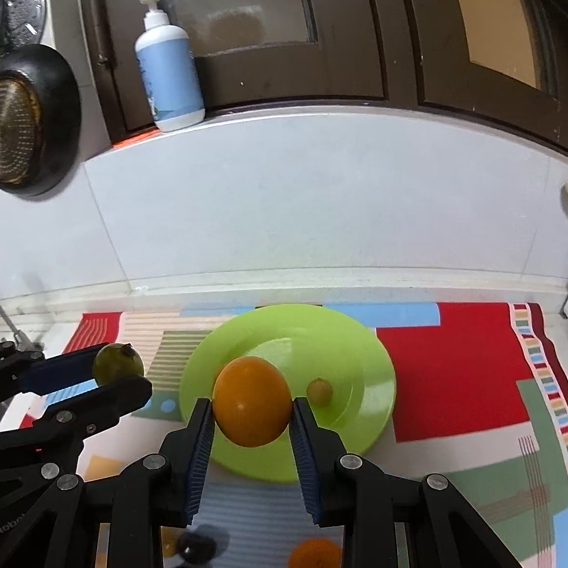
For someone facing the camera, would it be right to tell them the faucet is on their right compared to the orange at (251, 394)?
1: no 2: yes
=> 2
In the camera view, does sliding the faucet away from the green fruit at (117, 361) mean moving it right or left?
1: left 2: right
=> 1
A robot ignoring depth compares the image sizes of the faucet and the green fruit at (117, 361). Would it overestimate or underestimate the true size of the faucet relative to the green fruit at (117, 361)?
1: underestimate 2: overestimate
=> 1
